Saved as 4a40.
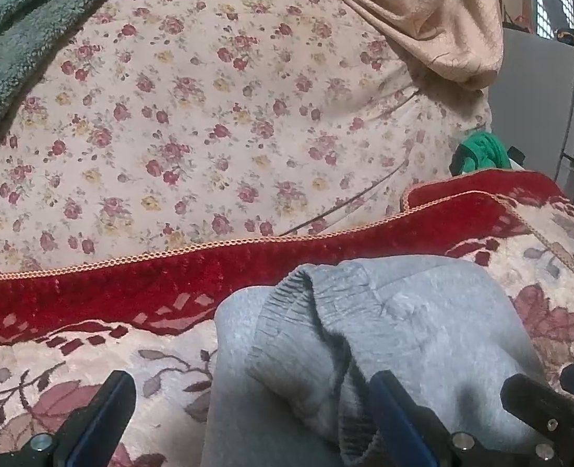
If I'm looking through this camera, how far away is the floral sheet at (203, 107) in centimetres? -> 45.6
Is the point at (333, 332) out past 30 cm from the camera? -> no
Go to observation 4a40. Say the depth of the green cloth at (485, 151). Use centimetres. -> 58.8
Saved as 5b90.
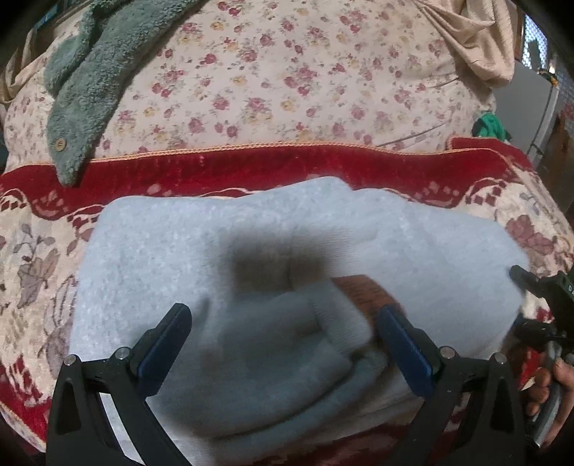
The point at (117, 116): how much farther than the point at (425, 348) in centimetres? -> 21.4
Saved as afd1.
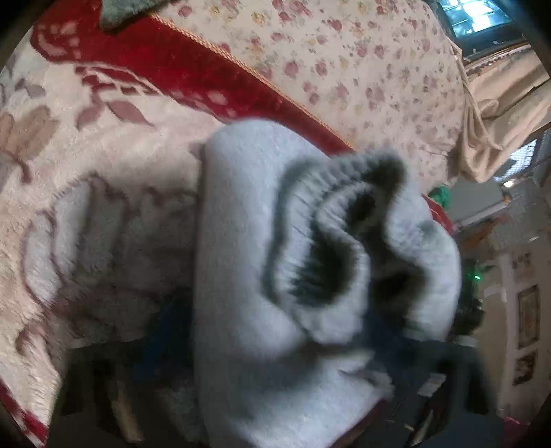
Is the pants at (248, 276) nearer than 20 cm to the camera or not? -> yes
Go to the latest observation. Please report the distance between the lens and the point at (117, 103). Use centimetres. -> 13.3
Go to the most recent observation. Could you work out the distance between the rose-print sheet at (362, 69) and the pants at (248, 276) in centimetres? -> 43.8
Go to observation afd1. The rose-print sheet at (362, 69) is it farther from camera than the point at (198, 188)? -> yes
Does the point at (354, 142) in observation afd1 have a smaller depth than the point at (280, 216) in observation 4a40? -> yes
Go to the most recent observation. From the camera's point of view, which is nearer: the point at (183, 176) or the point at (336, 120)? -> point at (183, 176)
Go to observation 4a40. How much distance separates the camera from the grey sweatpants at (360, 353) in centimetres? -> 15.4
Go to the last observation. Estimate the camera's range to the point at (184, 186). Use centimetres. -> 13.5
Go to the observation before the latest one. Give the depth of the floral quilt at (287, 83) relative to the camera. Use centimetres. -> 32.9
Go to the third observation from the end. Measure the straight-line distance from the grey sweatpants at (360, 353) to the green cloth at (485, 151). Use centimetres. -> 63.8
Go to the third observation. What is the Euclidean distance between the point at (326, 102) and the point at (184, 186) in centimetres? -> 31.4
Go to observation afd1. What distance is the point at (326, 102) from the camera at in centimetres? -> 32.0
